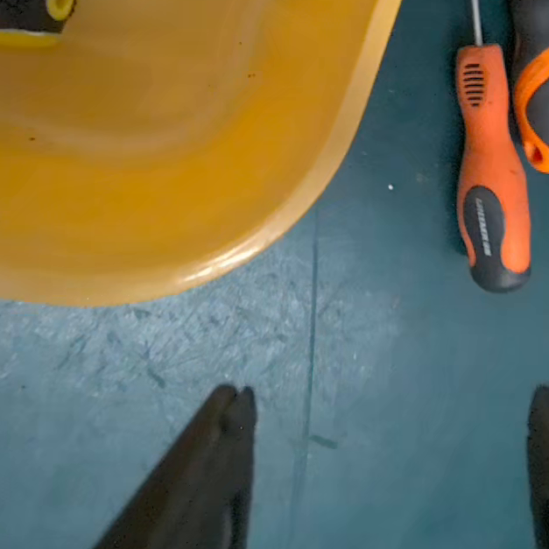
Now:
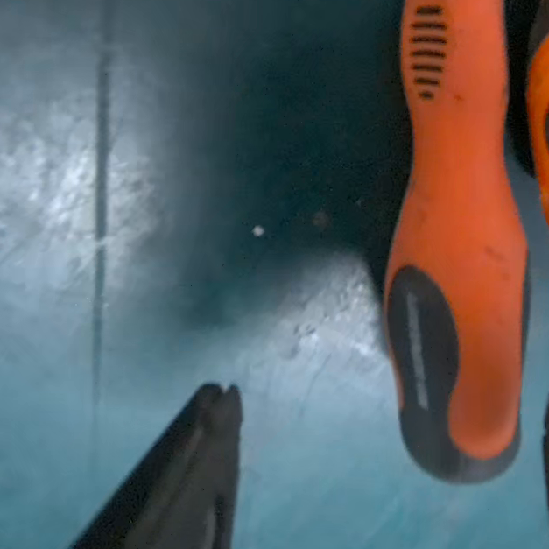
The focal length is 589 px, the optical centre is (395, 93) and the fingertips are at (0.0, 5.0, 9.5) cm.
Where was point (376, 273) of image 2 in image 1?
[452, 200]
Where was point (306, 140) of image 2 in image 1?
[409, 137]
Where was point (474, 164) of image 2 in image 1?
[499, 133]
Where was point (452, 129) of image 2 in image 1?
[489, 118]
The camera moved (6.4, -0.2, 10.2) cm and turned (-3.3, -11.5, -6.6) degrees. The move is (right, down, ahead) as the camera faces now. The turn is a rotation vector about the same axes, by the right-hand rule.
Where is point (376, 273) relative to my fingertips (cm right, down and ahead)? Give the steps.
Match in image 1: (452, 200)
Lens distortion: small
Corrected for the turn = (452, 200) rotated by (3.3, 11.5, 6.6) degrees = (563, 182)
Shift in x = 563 − 376 = 187 px
Pixels from centre = 563 − 395 = 168 px
Depth = (focal length × move right − pixels from centre × move ahead) ÷ shift = (589 × 6.4 − 168 × 10.2) ÷ 187 = (3769.6 − 1713.6) ÷ 187 = 2056 ÷ 187 = 11.0 cm
Right of the camera ≈ -0.4 cm
Down from the camera ≈ 3.2 cm
Offset = (right, down, depth) − fingertips = (-0.4, 3.2, 11.0) − (0.0, 5.0, 9.5) = (-0.4, -1.8, 1.5) cm
Between the fingers? no
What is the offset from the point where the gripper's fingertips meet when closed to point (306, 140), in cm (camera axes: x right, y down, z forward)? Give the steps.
Match in image 1: (409, 137)
Lens distortion: small
Corrected for the turn = (409, 137) rotated by (3.3, 11.5, 6.6) degrees = (526, 112)
Shift in x = 526 − 306 = 220 px
Pixels from centre = 526 − 395 = 131 px
Depth = (focal length × move right − pixels from centre × move ahead) ÷ shift = (589 × 6.4 − 131 × 10.2) ÷ 220 = (3769.6 − 1336.2) ÷ 220 = 2433.4 ÷ 220 = 11.1 cm
Right of the camera = (x − centre x) × depth ÷ focal length = (306 − 395) × 11.1 ÷ 589 = -1.7 cm
Down from the camera = (y − centre y) × depth ÷ focal length = (140 − 93) × 11.1 ÷ 589 = 0.9 cm
Offset = (right, down, depth) − fingertips = (-1.7, 0.9, 11.1) − (0.0, 5.0, 9.5) = (-1.7, -4.1, 1.6) cm
Between the fingers? no
